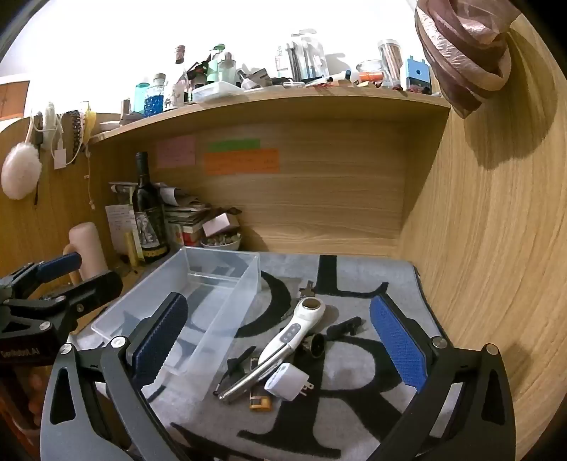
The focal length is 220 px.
The metal rod @ <248, 383> has a depth from the camera of 7.8 inches.
The z-distance from the camera to pixel <155, 196> is 17.1 inches.
The lettered grey mat @ <354, 277> lies at roughly 16.9 inches from the camera.
Ranking pixel <149, 365> and the white plug adapter @ <285, 385> by depth, the farther comes out as the white plug adapter @ <285, 385>.
Out of pixel <448, 313> and pixel <377, 385>, the one further from the camera is pixel <448, 313>.
